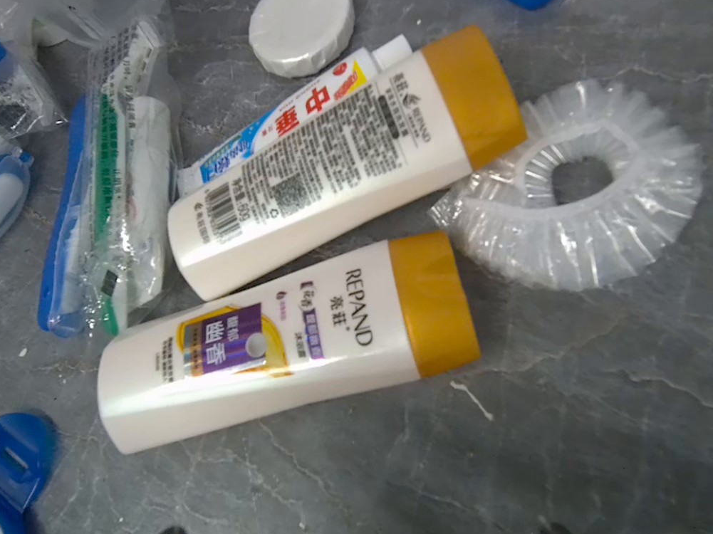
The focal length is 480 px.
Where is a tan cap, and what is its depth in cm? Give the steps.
Pixel: (441, 332)
Edge pixels: (416, 236), (450, 369)
Span in the image = sqrt((450 - 416)^2 + (369 - 236)^2) = 137 px
Real span ≈ 3.7 cm
Depth = focal length * real span / span in the image = 480 * 3.7 / 137 = 13.0 cm
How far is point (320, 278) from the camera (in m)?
0.145
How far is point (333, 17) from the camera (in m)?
0.194
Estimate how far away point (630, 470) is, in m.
0.129
